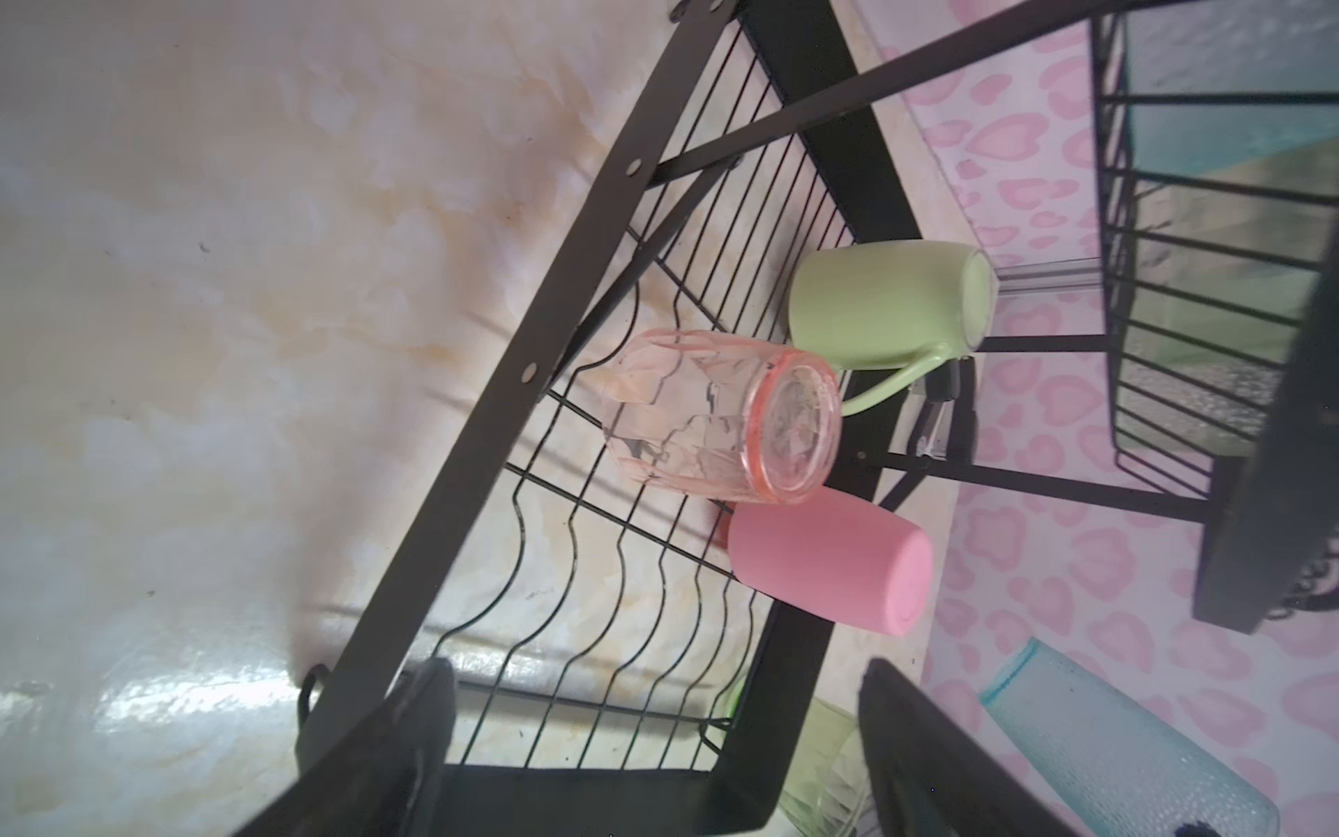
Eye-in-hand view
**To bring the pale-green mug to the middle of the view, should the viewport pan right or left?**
right

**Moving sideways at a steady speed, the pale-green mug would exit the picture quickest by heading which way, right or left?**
right

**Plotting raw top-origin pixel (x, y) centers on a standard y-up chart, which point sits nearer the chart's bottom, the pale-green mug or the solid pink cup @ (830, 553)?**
the pale-green mug

